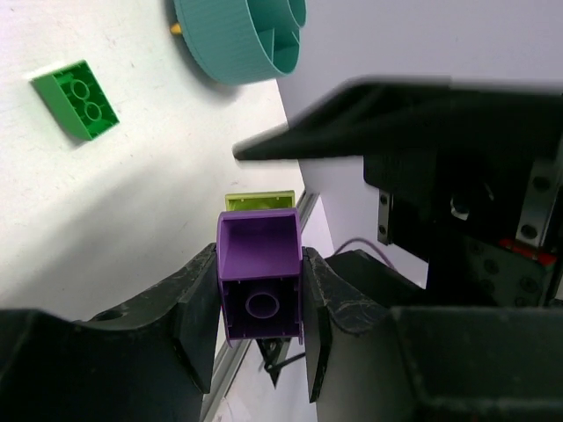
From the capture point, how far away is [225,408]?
0.413 m

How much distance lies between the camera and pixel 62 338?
0.136 feet

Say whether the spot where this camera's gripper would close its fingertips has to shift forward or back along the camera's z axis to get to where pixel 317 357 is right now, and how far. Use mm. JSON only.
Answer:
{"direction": "back", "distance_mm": 62}

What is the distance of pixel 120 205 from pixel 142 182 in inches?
1.26

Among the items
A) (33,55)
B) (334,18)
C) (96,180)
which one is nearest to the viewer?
(33,55)

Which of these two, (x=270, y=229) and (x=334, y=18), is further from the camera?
(x=334, y=18)

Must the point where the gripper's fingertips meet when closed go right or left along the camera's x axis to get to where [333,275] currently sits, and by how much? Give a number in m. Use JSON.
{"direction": "right", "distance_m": 0.024}

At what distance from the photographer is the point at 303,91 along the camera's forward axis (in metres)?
0.651

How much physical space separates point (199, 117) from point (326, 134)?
0.946 feet

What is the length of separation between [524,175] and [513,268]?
3.8cm

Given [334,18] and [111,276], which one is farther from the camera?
[334,18]

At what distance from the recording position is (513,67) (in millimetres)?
530

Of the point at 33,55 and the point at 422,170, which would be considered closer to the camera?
the point at 422,170

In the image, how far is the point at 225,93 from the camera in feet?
1.468

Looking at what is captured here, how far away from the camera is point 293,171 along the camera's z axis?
25.67 inches

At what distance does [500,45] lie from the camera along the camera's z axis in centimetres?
52.0

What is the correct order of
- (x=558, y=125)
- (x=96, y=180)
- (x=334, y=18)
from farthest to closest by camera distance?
1. (x=334, y=18)
2. (x=96, y=180)
3. (x=558, y=125)

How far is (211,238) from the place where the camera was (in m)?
0.407

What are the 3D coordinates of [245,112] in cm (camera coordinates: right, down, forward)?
(-4.2, -14.7, 49.6)

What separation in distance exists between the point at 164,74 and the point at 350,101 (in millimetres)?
248

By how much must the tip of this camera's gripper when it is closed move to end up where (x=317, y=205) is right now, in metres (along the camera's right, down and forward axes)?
(0.097, -0.036, 0.604)

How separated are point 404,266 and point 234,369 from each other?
1.713ft

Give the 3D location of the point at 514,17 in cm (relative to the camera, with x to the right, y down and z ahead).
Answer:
(34.8, -28.7, 49.7)

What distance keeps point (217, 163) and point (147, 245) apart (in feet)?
0.496

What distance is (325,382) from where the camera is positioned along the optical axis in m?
0.077

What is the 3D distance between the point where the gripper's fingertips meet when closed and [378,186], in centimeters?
8.4

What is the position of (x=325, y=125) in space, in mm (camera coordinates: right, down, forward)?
(22, -39, 151)
